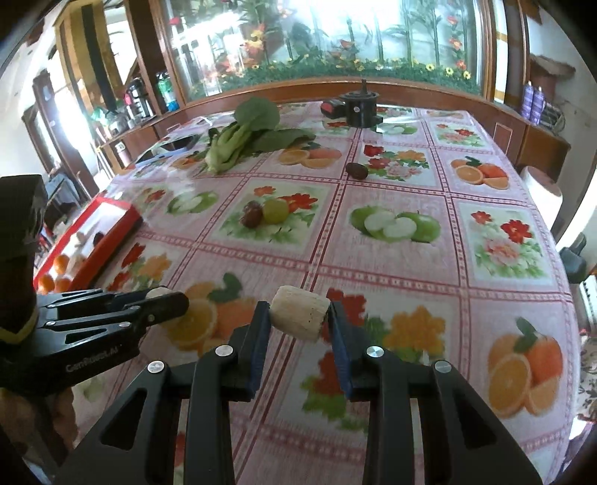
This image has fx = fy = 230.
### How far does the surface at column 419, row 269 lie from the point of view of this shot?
Roughly 6.3 in

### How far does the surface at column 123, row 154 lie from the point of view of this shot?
Roughly 43.6 in

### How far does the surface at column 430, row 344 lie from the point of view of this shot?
Roughly 4.8 in

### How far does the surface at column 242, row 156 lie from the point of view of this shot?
Roughly 13.0 in

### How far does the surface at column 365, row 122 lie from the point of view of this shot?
Roughly 13.5 in

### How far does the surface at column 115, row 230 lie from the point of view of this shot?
Roughly 8.7 in

